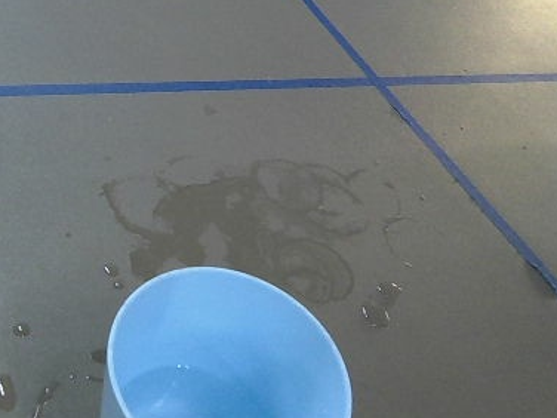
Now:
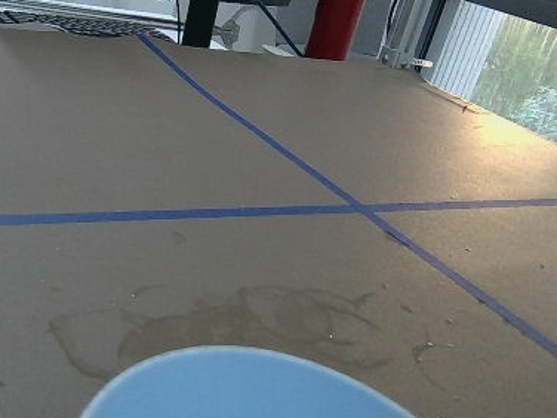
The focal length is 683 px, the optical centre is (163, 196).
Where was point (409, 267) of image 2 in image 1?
[403, 145]
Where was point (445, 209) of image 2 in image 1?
[455, 84]
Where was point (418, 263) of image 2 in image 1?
[412, 140]
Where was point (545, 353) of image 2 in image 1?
[495, 230]
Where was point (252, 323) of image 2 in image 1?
[259, 193]
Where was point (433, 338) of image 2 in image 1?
[403, 212]
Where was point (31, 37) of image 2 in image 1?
out of view
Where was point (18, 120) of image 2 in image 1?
out of view
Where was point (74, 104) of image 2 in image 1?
out of view
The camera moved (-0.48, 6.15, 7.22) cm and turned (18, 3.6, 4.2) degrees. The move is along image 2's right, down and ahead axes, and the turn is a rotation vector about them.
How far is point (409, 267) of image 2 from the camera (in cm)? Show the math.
In image 1: (403, 145)
Lens distortion: small
With the camera's turn undone = (403, 145) rotated by (-18, -3.6, -4.2) degrees = (364, 345)
Disparity in y = 345 − 267 = 78 px
Pixels from centre = 345 − 196 = 149 px
Depth = (focal length × move down − pixels from centre × move ahead) / disparity = (683 × 6.15 − 149 × 7.22) / 78 = (4200.45 − 1075.78) / 78 = 3124.67 / 78 = 40.1 cm
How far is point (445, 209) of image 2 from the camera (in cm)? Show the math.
In image 1: (455, 84)
Lens distortion: small
With the camera's turn undone = (455, 84) rotated by (-18, -3.6, -4.2) degrees = (403, 281)
Disparity in y = 281 − 209 = 72 px
Pixels from centre = 281 − 196 = 85 px
Depth = (focal length × move down − pixels from centre × move ahead) / disparity = (683 × 6.15 − 85 × 7.22) / 72 = (4200.45 − 613.7) / 72 = 3586.75 / 72 = 49.8 cm
